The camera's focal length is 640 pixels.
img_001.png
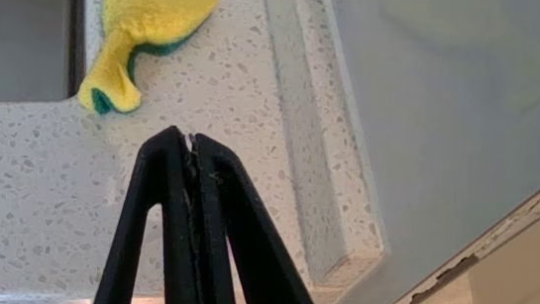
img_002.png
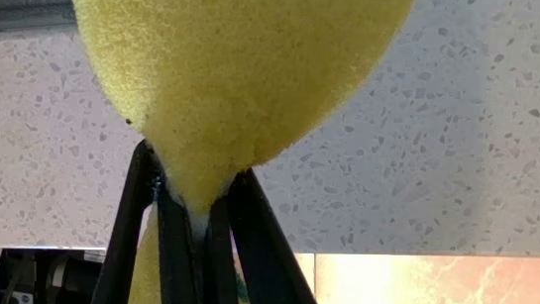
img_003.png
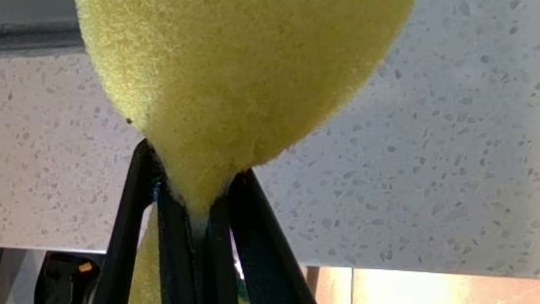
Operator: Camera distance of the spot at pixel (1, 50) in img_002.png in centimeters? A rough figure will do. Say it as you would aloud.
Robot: twenty-eight centimetres
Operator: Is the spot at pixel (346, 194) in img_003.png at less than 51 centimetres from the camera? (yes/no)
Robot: yes
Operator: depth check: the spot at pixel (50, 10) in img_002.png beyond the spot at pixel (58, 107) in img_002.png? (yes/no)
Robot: yes
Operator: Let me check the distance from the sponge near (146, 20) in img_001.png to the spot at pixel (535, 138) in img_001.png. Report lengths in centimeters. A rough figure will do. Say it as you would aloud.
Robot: twenty-one centimetres
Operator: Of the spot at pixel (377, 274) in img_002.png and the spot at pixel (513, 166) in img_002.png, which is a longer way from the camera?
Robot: the spot at pixel (377, 274) in img_002.png
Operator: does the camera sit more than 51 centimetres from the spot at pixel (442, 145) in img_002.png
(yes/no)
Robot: no
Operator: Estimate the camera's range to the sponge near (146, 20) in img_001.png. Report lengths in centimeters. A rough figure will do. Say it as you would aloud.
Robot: thirty-four centimetres
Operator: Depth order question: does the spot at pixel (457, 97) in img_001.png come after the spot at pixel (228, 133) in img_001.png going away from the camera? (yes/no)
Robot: no
